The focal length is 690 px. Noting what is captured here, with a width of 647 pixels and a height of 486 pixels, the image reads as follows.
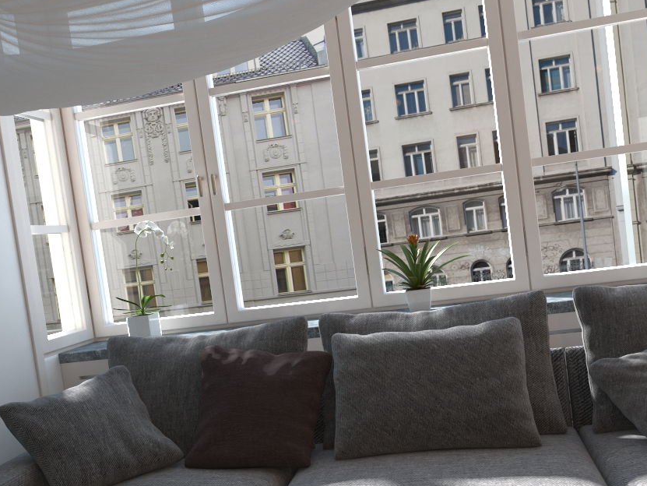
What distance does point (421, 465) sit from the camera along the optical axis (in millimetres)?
2056

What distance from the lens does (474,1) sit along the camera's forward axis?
181 feet

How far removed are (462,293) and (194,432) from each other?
130cm

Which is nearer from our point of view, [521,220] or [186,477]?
[186,477]

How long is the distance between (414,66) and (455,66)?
3345 mm

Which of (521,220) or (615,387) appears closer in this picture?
(615,387)

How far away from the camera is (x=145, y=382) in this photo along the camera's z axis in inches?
101

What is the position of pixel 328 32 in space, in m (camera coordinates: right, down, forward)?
(0.02, -0.92, 3.09)

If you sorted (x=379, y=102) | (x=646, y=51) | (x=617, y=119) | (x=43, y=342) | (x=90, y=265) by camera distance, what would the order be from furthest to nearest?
1. (x=379, y=102)
2. (x=646, y=51)
3. (x=617, y=119)
4. (x=90, y=265)
5. (x=43, y=342)

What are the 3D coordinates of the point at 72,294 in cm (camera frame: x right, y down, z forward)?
(-753, 155, 2048)

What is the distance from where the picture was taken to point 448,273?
57.4 m

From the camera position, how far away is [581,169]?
5285 centimetres

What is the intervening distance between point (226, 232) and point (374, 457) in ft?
4.58

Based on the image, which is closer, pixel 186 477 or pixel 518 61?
pixel 186 477

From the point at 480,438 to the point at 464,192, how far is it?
56.1 meters

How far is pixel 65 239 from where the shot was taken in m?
20.6

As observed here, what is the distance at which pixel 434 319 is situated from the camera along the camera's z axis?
247 cm

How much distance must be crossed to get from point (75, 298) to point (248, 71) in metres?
43.5

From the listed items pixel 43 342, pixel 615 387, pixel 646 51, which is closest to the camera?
pixel 615 387

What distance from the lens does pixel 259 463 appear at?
2.23 meters

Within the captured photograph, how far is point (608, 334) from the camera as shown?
2.29 meters

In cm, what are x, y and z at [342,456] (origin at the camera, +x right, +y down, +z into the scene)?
(6, 70, 221)

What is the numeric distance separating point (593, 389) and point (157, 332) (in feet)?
6.06
